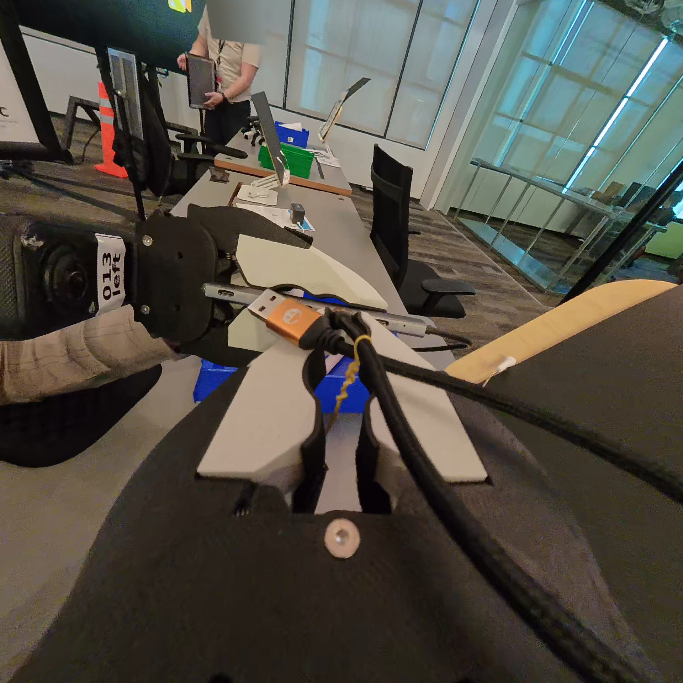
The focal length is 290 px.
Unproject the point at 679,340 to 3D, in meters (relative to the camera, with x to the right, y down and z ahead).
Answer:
(0.266, -0.001, 0.226)

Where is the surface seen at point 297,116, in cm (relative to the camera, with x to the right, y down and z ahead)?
(-63.1, -323.5, 411.3)

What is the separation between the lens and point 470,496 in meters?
0.060

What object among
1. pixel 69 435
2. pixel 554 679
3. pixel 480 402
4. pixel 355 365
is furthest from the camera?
pixel 69 435

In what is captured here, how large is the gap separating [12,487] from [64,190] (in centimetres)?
311.3

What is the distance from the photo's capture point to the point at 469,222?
15.429ft

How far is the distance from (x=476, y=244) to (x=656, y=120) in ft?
11.843

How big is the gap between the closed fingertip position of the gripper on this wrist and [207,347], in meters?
0.089

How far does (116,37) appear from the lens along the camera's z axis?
2434mm

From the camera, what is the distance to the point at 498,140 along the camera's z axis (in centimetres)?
449.2

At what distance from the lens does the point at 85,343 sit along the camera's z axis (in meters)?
0.271

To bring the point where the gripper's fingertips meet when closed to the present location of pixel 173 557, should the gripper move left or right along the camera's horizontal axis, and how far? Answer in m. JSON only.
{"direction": "left", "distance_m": 0.028}

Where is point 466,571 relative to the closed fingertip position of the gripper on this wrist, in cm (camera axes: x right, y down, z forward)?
(2.0, 5.2, -10.7)

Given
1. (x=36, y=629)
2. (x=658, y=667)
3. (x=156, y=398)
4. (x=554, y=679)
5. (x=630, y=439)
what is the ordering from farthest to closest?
(x=156, y=398) → (x=36, y=629) → (x=630, y=439) → (x=658, y=667) → (x=554, y=679)

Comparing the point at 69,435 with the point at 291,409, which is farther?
the point at 69,435

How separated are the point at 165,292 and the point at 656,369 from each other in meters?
0.355

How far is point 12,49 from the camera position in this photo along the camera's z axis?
1.339 ft

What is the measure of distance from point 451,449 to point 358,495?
1.127ft

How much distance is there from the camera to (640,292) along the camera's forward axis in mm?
259

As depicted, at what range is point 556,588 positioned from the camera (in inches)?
1.81

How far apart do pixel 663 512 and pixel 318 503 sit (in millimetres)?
299

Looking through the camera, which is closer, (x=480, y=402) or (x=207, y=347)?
(x=480, y=402)

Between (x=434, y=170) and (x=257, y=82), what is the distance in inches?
112.57

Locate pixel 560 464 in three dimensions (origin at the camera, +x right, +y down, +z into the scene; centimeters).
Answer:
(16.6, 9.3, 21.7)

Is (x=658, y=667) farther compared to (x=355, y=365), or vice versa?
(x=658, y=667)

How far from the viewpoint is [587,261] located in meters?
3.938

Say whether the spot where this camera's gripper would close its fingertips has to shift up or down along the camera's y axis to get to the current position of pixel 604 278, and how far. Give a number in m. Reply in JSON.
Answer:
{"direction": "up", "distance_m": 0.793}
